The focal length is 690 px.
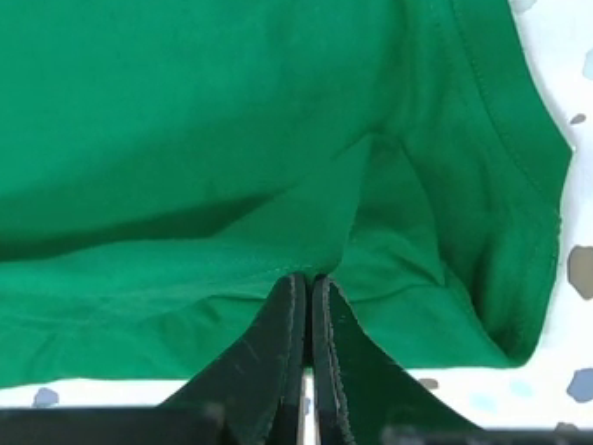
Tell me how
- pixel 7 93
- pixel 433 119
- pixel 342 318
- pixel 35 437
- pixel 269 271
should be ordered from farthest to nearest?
pixel 7 93, pixel 269 271, pixel 433 119, pixel 342 318, pixel 35 437

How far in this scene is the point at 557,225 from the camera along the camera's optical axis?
0.234 meters

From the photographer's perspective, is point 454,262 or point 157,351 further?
point 157,351

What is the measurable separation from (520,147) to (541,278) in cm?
4.8

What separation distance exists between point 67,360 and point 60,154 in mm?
101

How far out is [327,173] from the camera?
0.258 m

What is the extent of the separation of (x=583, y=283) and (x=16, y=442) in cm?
23.9

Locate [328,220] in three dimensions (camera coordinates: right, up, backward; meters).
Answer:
(0.012, 0.001, -0.257)

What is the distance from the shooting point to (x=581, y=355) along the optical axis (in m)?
0.251

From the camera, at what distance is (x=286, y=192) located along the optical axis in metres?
0.268

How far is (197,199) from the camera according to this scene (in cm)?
28.2

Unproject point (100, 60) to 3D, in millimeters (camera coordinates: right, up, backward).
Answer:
(-79, 65, -276)

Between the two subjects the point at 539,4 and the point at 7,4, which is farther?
the point at 7,4

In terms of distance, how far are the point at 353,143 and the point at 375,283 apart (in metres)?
0.052

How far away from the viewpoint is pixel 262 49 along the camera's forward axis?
0.830 ft

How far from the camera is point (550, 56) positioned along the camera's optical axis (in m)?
0.222

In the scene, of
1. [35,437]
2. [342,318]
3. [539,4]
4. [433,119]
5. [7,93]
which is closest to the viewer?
[35,437]

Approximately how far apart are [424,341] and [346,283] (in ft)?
0.120

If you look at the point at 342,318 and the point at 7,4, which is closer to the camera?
the point at 342,318

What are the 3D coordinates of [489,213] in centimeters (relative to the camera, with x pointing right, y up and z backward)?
(6.9, 0.3, -24.3)

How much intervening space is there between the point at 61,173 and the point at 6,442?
28.3cm

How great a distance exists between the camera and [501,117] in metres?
0.231

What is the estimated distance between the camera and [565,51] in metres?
0.220
